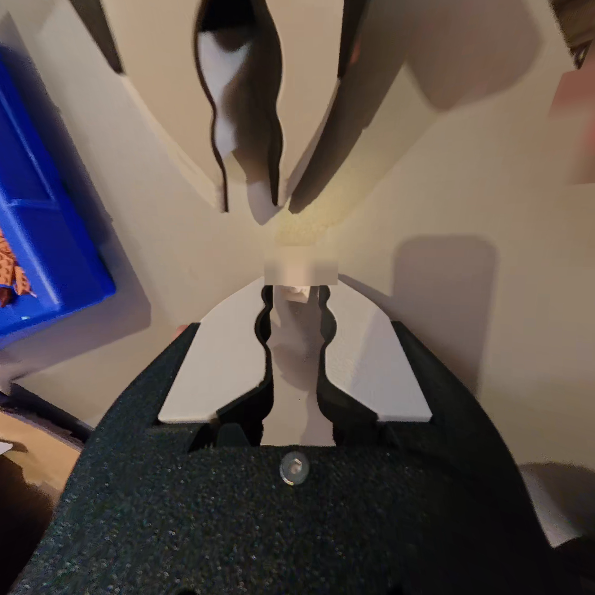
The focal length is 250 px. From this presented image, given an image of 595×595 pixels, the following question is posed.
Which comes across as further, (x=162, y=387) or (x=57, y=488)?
(x=57, y=488)

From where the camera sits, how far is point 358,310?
0.10 m

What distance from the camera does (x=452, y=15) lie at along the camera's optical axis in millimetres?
111

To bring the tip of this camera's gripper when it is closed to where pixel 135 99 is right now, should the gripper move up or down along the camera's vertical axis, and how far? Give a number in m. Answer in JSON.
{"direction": "up", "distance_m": 0.055}

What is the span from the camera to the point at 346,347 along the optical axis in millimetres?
83

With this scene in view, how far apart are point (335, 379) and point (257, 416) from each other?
2.6 cm

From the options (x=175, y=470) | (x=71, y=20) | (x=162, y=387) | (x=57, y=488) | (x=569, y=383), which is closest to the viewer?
(x=175, y=470)

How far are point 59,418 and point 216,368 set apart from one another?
11.22 inches

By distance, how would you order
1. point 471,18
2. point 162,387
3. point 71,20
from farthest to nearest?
point 71,20, point 471,18, point 162,387

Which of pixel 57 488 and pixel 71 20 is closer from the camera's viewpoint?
pixel 71 20

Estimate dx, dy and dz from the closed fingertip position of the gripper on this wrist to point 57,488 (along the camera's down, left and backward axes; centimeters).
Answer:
(21.2, 25.4, -12.1)

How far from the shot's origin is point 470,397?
0.222ft

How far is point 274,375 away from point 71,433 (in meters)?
0.23

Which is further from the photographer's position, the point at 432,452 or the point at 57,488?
the point at 57,488

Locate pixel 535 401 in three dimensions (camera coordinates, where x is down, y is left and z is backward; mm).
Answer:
(58, -131, -138)

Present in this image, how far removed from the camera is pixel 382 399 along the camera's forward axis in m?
0.07

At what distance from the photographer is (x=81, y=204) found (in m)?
0.18

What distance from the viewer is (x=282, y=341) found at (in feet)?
0.55

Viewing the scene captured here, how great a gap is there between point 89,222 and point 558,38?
0.28m

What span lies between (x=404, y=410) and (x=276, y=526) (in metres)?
0.04

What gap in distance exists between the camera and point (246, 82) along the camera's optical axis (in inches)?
5.43

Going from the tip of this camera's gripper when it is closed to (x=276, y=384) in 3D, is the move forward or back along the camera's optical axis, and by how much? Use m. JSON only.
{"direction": "forward", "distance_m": 0.032}

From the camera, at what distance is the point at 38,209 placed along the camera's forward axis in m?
0.14

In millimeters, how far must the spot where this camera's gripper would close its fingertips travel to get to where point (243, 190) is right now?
64

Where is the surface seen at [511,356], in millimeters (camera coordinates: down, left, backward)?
(32, -116, -136)

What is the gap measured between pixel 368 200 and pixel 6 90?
0.24 meters

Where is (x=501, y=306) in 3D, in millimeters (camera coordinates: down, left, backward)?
(5, -108, -132)
